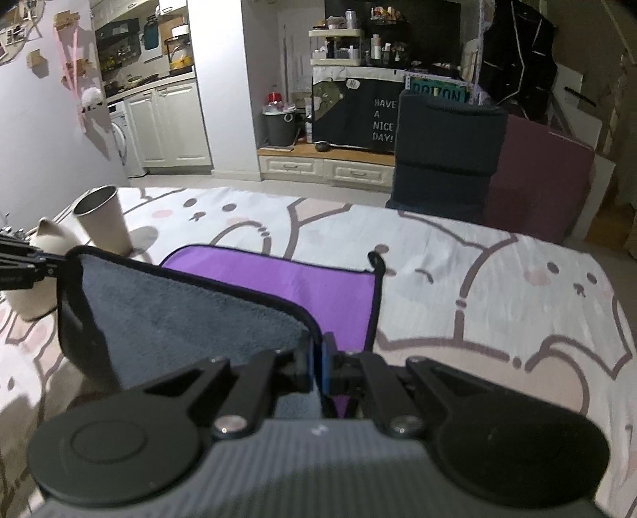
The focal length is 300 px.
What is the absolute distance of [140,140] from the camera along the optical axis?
2226mm

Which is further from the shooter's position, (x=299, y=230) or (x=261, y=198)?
(x=261, y=198)

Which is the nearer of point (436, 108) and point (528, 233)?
point (436, 108)

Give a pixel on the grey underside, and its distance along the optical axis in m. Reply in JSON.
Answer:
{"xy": [191, 318], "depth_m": 0.174}

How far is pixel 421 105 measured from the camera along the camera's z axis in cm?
79.7

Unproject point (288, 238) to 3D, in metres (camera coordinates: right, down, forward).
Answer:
(-0.043, -0.045, 0.410)

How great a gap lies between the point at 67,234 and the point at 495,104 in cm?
192.8

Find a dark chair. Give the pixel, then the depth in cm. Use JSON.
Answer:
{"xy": [445, 155], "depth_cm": 89.9}

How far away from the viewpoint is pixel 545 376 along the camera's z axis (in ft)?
0.761

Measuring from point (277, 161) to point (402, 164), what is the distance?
4.310 feet

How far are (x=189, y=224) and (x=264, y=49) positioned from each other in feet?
6.459

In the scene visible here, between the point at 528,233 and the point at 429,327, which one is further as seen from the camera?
the point at 528,233

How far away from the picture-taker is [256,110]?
1.868 metres

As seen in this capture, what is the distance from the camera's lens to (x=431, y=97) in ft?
2.592

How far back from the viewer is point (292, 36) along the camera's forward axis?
1737 mm

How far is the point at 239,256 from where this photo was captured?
380 millimetres

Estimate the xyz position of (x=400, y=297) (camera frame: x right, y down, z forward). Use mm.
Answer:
(91, 30, 326)

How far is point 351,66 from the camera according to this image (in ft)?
5.034

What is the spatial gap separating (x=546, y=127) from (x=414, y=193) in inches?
42.02
